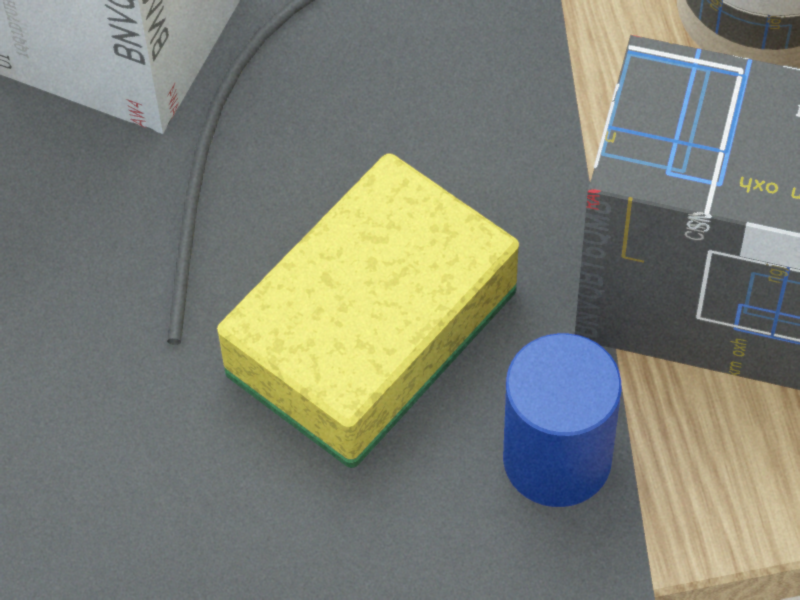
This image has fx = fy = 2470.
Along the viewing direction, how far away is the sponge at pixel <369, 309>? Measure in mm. 838
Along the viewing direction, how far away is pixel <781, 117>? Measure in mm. 795
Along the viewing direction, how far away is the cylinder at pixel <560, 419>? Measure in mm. 792
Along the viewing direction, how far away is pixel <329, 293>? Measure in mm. 842
